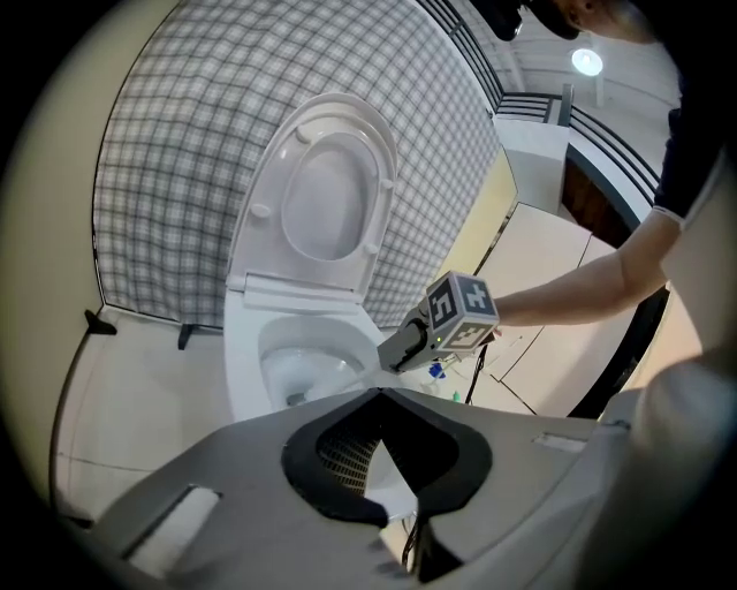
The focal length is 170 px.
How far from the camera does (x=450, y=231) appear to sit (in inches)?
43.08

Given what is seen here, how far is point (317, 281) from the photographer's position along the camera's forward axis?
45.0 cm

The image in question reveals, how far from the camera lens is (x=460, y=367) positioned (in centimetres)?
126.9

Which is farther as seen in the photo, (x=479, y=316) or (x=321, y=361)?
(x=321, y=361)

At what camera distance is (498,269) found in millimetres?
1543

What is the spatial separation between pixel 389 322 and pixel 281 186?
1117 mm

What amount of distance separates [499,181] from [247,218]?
1726 mm

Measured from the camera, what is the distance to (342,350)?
475 millimetres

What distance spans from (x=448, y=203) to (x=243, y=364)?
1195 mm

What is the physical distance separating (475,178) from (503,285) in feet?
3.551

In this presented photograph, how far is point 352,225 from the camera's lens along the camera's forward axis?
1.589 ft

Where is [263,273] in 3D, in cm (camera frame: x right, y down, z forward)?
(-24.5, -5.2, 36.0)

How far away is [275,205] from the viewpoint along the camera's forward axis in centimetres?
30.8

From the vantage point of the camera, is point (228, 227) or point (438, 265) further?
point (438, 265)

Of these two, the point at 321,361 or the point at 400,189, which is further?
the point at 400,189

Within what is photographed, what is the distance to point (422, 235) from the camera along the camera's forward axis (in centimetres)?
97.5

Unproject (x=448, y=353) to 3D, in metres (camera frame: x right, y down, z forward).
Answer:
(0.107, 0.078, 0.221)

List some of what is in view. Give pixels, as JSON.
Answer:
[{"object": "forearm", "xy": [576, 288]}]
